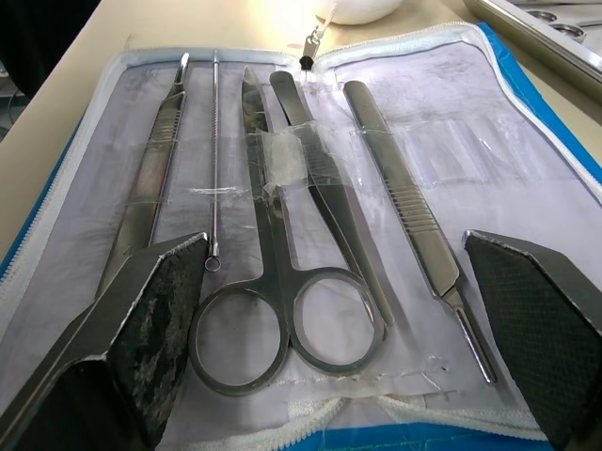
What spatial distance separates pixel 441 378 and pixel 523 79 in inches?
5.23

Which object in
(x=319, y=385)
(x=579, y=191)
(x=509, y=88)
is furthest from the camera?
(x=509, y=88)

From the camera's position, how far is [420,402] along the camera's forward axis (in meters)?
0.08

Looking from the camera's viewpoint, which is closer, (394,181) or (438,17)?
(394,181)

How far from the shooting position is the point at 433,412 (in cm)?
7.5

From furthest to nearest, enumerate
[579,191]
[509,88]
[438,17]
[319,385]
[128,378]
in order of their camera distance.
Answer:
[438,17], [509,88], [579,191], [319,385], [128,378]

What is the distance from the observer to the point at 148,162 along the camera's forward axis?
11.9 centimetres

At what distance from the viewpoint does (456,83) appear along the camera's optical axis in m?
0.15

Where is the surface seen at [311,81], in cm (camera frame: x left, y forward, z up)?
(-0.5, 15.2, 5.8)

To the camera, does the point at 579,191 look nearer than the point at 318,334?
No

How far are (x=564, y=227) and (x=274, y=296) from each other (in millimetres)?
83

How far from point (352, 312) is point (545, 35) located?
0.17 m

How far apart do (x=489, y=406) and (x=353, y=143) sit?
0.09m

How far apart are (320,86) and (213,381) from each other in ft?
0.38

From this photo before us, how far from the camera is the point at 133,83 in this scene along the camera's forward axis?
15.1 centimetres

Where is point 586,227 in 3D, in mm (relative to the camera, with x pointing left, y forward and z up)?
(-79, 101, -2)

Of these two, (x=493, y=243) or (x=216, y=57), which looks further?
(x=216, y=57)

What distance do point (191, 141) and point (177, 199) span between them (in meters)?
0.03

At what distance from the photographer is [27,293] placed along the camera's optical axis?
0.09 m

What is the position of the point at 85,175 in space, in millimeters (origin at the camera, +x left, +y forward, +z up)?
(68, 116, 15)

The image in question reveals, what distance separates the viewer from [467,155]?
12.1cm

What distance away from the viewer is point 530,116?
13.2 cm

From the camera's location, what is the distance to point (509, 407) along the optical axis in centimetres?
7.5
